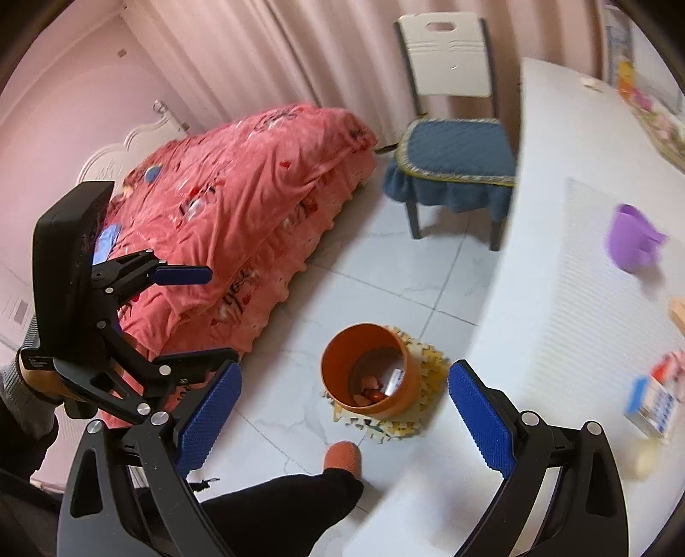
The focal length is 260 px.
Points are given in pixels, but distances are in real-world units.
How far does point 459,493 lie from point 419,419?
2.256 ft

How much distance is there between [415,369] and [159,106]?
3108 millimetres

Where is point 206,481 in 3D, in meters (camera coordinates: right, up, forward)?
(-0.622, -0.880, 0.856)

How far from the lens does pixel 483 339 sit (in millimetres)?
200

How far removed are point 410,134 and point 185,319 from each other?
104.3cm

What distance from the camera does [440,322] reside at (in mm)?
923

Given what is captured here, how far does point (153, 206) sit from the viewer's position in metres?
1.229

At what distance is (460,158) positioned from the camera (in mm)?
726

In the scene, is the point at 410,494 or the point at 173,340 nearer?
the point at 410,494

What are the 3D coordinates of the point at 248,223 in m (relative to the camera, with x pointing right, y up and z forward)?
(-0.319, 0.226, 0.849)

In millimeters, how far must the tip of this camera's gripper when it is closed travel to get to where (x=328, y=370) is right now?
565

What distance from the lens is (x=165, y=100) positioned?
5.693 feet

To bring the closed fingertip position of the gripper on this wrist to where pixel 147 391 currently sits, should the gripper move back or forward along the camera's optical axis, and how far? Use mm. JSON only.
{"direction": "back", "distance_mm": 22}

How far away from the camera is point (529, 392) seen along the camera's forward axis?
0.531 feet

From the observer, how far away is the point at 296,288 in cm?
121.9

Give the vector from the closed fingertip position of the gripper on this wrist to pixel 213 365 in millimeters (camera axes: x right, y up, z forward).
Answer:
(-77, -8, 10)

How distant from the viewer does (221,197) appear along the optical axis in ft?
2.709

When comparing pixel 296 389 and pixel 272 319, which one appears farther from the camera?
pixel 272 319

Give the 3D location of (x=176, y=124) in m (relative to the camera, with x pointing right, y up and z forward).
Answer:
(-1.729, 1.732, 1.960)

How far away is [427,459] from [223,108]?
2.529 metres

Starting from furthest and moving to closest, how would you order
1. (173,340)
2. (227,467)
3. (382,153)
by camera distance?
(382,153)
(227,467)
(173,340)

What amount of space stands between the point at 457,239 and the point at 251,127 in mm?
1175

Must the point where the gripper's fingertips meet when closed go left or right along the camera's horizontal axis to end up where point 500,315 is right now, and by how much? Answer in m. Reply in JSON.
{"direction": "right", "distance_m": 0.138}

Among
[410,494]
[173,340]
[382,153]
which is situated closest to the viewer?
[410,494]

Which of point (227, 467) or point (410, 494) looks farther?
point (227, 467)

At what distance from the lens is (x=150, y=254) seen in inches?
7.78

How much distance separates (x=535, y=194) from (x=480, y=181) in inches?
21.17
